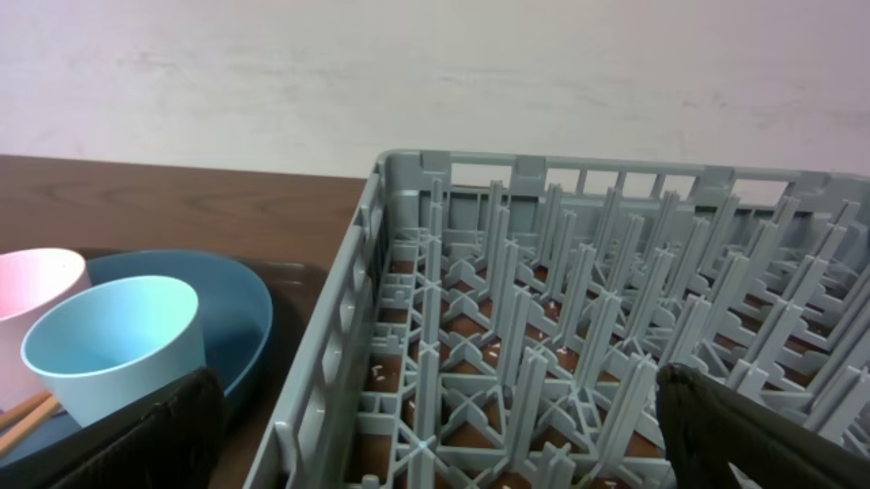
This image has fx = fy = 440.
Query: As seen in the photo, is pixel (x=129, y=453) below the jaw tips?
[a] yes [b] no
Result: a
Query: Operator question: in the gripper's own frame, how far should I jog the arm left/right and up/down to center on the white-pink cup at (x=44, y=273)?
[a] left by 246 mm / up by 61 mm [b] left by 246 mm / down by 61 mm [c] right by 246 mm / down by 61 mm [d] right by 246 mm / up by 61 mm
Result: b
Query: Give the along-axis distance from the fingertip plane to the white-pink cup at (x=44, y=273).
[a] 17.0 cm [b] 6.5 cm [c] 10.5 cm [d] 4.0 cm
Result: a
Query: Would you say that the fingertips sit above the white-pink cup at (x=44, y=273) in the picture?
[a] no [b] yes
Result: a
